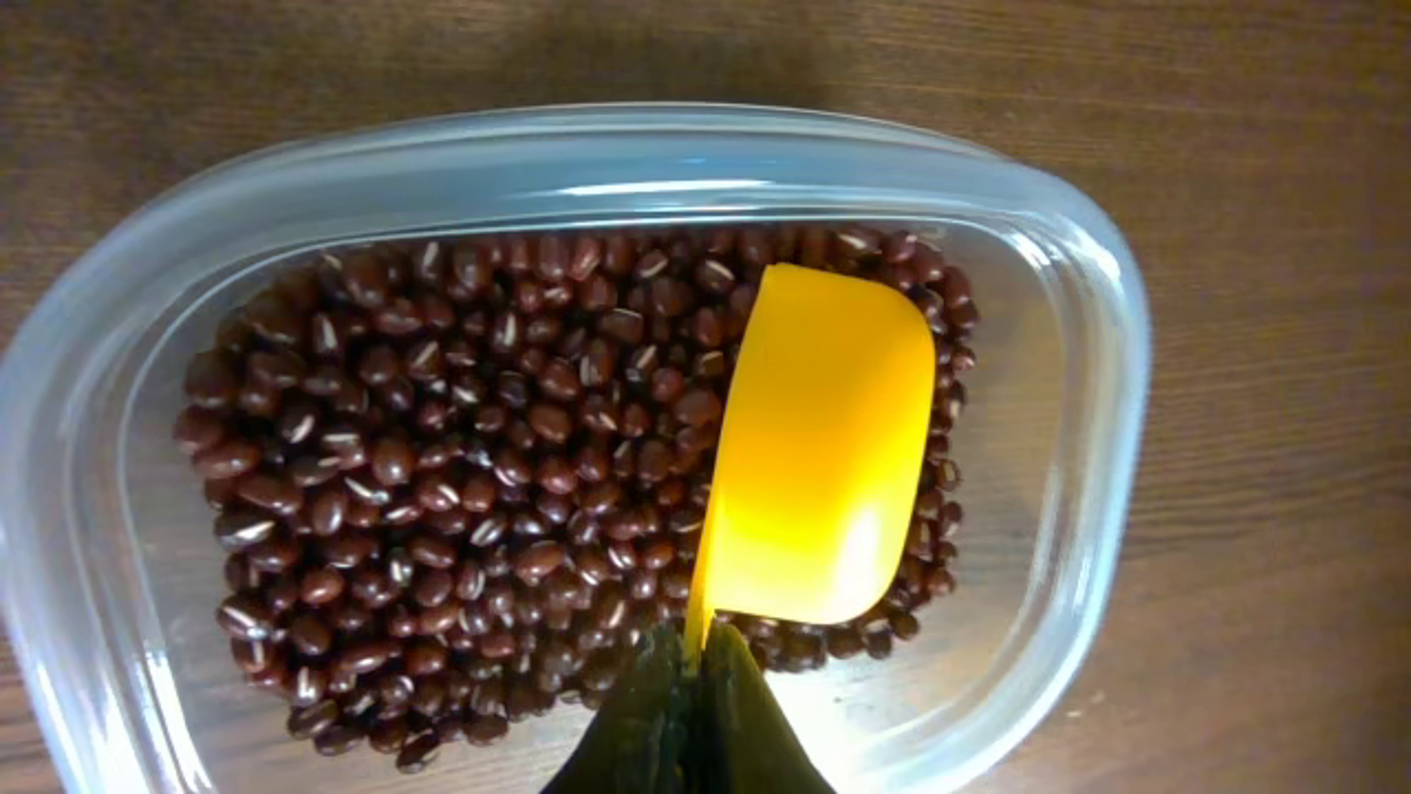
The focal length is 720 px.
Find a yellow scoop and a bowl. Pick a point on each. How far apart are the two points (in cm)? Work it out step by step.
Yellow scoop: pixel (821, 451), depth: about 10.3 cm
Bowl: pixel (155, 720), depth: about 8.9 cm
Gap in the image plane: about 9.1 cm
Depth gap = 10.3 - 8.9 = 1.4 cm
Distance = sqrt(gap in the image plane^2 + depth gap^2) = sqrt(9.1^2 + 1.4^2) = 9.2 cm
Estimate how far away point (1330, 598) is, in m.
0.303
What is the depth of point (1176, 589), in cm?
26.5
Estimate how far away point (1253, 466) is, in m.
0.260
